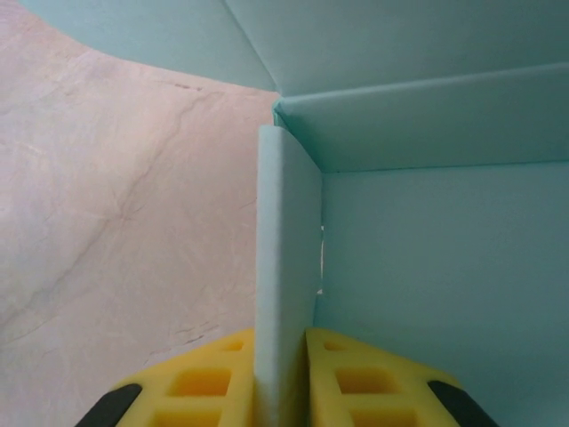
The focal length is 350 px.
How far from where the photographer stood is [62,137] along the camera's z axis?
0.664 feet

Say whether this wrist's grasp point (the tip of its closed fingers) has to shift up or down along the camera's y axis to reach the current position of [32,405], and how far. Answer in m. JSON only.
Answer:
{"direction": "down", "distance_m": 0.057}

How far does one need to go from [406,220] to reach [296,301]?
0.042m

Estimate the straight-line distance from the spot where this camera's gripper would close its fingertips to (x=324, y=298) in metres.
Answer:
0.020

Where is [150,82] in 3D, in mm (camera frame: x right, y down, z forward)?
(-66, -68, 178)

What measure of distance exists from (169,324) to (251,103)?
3.83 inches

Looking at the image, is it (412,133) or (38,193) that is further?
(38,193)

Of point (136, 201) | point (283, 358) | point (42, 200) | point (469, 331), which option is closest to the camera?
point (283, 358)

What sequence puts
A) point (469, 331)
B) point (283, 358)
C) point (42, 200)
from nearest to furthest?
point (283, 358)
point (469, 331)
point (42, 200)

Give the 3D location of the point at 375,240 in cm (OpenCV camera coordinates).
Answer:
(2.8, 0.8, 10.3)

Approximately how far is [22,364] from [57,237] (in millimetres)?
66

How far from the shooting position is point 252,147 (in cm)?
14.2

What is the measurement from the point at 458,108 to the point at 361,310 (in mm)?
59

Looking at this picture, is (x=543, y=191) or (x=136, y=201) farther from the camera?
(x=136, y=201)

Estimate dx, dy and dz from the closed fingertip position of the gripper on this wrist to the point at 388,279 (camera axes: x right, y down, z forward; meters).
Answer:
(0.030, -0.017, 0.007)

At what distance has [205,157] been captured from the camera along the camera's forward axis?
0.152m

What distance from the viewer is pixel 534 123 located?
0.076 meters

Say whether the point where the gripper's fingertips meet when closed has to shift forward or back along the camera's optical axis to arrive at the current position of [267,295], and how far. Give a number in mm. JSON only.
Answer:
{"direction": "back", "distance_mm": 24}

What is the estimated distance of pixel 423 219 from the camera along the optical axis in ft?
0.324

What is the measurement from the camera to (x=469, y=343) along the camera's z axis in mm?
90

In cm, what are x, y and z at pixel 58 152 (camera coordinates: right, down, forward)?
(-12.9, -3.6, 20.1)

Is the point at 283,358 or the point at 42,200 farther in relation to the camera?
the point at 42,200

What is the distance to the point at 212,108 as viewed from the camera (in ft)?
0.510

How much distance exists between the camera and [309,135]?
89 mm

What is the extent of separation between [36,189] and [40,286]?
0.058 metres

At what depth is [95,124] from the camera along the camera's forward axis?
191 millimetres
